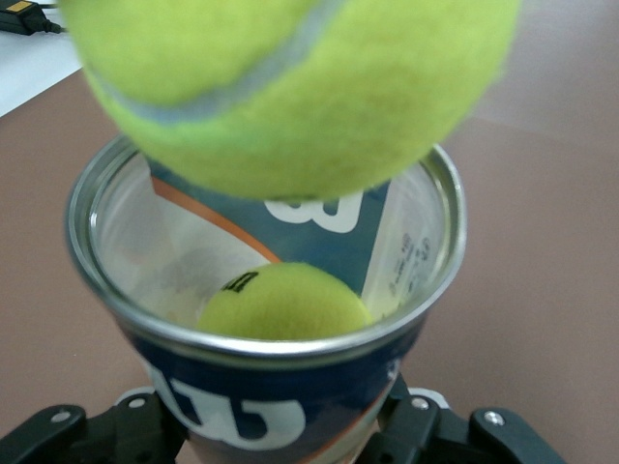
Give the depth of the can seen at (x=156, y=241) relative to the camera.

12.5 cm

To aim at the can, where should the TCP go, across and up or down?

left: 4.2 cm, up: 6.4 cm

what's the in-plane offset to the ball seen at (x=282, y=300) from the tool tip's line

left: 0.1 cm, up: 4.0 cm

